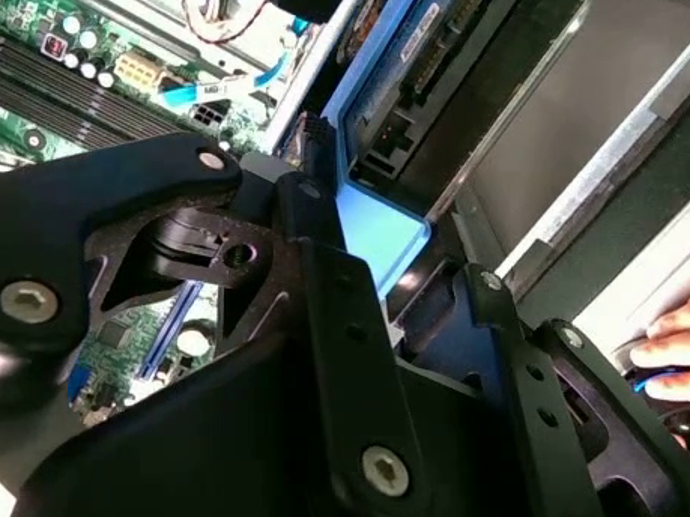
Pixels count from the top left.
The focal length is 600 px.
1. Which one is deeper in the image, point (343, 185) or point (591, 172)?
point (591, 172)
2. Which one is deeper in the image, point (671, 505) or point (384, 191)?
point (384, 191)
3. Which one is deeper in the image, point (146, 356) or point (462, 283)?
point (146, 356)
4. What's the z-distance of point (460, 498) from the camera? [cm] No need to be exact.
8
5. Quick check: how far is point (671, 505) from point (460, 498)? [cm] No need to be exact.
4
6. Quick check: how far is point (343, 185) from point (591, 172)? [cm] No need to be exact.
7
7. Compute the norm of the vector from point (146, 356) to point (462, 283). [cm] No need to be exact.
32
